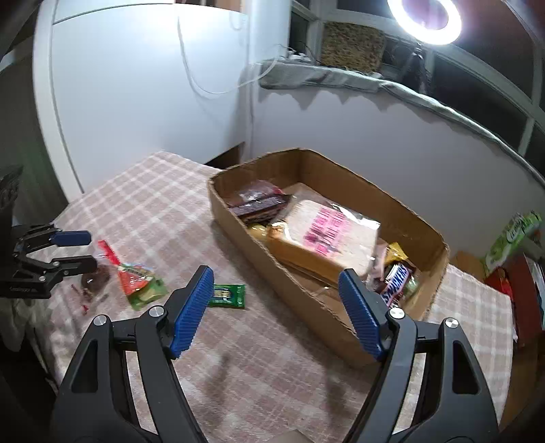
Prompt: In this picture, how far from the camera is point 222,119 (cm)? Digits only.
Response: 64.2

Prompt: In this picture, how far from the camera is point 176,160 (cm)? Digits only.
Response: 39.8

Prompt: In this picture, how far from the camera is point 378,320 (cm)? Digits only.
Response: 6.4

